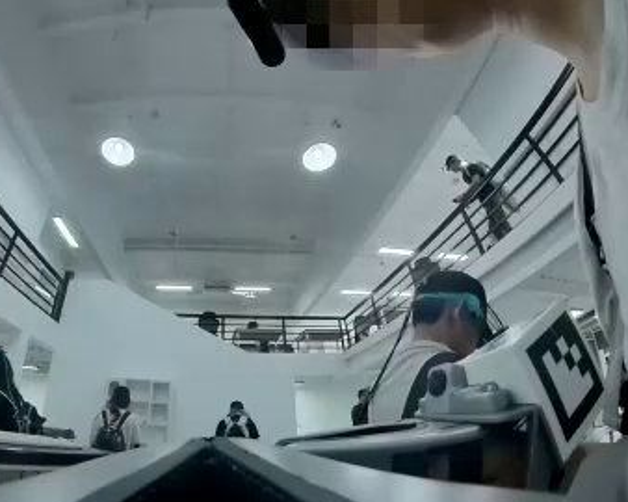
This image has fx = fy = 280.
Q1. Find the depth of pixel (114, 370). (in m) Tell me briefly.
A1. Looking through the camera, pixel (114, 370) is about 3.228 metres away.

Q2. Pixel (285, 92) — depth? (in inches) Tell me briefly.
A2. The camera is separated from pixel (285, 92) by 175.7 inches.

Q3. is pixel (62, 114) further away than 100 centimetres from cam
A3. Yes

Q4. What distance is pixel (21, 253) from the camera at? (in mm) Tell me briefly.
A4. The camera is separated from pixel (21, 253) by 2567 millimetres.

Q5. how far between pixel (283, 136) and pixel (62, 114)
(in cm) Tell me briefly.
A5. Measured in 3D, the distance from pixel (283, 136) to pixel (62, 114) is 384.2 centimetres.

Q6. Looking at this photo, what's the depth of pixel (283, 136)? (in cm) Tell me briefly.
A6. Looking through the camera, pixel (283, 136) is about 509.5 centimetres away.

